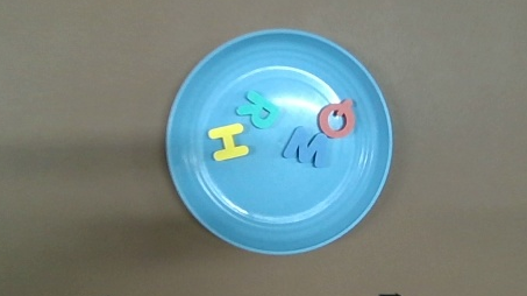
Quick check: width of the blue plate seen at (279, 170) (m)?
0.20 metres
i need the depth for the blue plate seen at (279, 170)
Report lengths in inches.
16 inches
